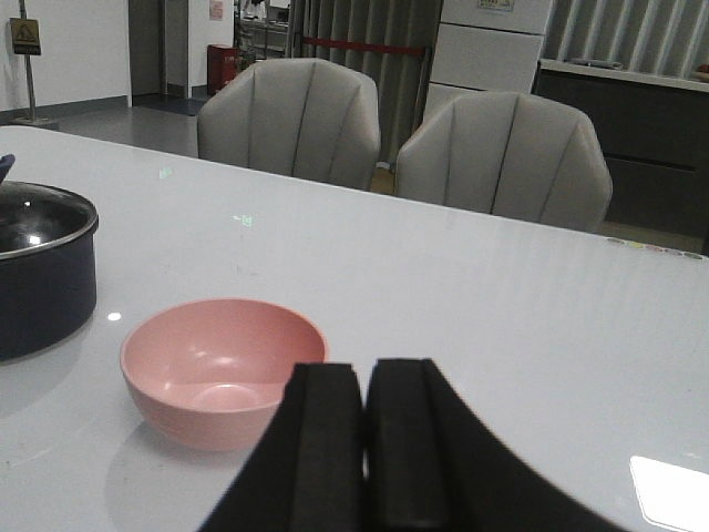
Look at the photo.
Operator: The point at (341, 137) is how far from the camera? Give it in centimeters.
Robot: 140.7 centimeters
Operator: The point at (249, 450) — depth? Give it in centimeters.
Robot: 35.8 centimeters
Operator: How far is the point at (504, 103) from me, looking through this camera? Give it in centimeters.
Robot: 133.9 centimeters
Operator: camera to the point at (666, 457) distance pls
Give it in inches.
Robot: 16.0 inches
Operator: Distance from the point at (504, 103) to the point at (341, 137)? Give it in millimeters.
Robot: 410 millimeters
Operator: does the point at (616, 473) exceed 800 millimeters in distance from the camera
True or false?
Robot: False
